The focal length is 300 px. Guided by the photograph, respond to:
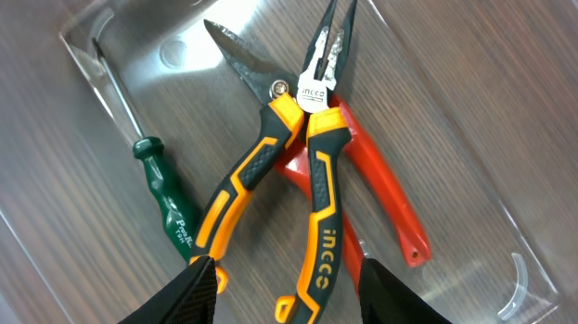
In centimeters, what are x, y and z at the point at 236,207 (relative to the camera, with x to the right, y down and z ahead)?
(-2.4, 2.1, 13.8)

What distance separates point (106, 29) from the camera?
0.567ft

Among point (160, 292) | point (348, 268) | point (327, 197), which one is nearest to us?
point (160, 292)

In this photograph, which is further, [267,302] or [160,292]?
[267,302]

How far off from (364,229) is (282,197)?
0.05 meters

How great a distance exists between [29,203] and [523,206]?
0.29 meters

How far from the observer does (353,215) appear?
0.563ft

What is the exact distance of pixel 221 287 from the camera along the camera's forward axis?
154 millimetres

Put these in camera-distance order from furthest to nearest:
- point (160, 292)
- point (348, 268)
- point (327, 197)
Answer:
point (348, 268) > point (327, 197) > point (160, 292)

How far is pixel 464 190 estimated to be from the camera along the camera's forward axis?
170mm

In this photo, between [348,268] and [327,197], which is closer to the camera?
[327,197]

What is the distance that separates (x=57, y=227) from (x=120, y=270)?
0.149ft

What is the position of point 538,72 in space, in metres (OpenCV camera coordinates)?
(0.142, -0.051, 0.169)

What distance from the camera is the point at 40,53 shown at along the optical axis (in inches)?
6.85

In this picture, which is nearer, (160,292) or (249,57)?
(160,292)

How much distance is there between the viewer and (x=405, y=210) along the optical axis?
153mm

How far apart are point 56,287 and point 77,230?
0.04 metres

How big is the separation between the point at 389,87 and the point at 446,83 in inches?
1.30

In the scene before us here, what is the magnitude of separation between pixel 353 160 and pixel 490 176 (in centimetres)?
8.2

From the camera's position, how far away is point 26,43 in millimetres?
174

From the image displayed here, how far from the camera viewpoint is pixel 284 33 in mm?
171

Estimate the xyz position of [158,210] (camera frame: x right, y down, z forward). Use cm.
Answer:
(-7.6, 2.8, 17.4)

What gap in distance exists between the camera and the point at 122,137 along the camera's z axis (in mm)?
174
